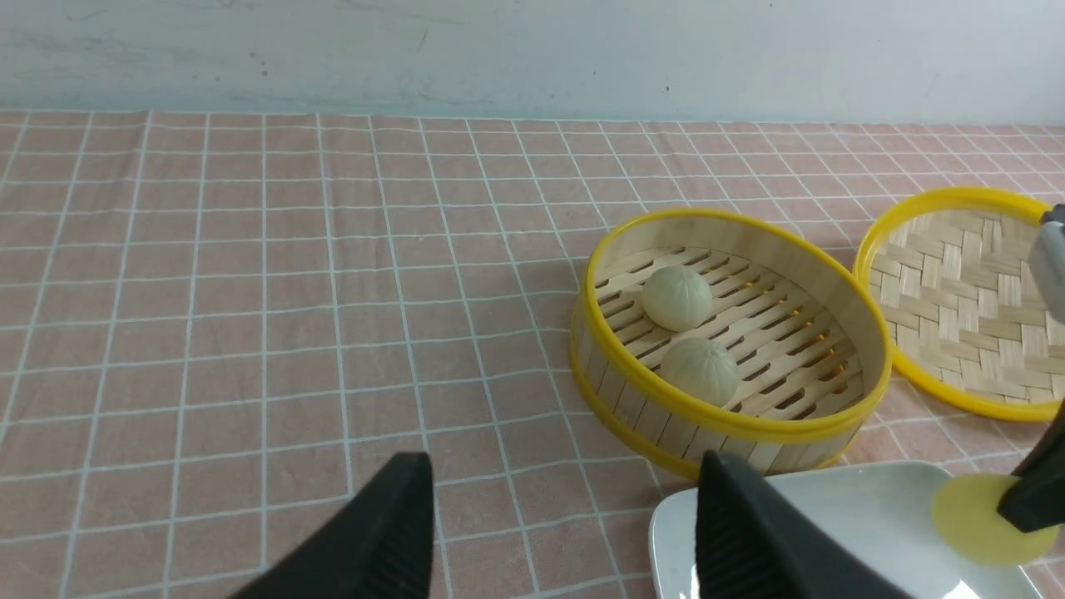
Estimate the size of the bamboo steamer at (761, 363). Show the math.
Real size ≈ 20.7 cm
Opposite edges: (579, 294), (875, 407)
Apparent size = √((875 − 579)² + (407 − 294)²) = 317 px
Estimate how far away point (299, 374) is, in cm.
50.6
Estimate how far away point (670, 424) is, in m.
0.480
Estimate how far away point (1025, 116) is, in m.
0.985
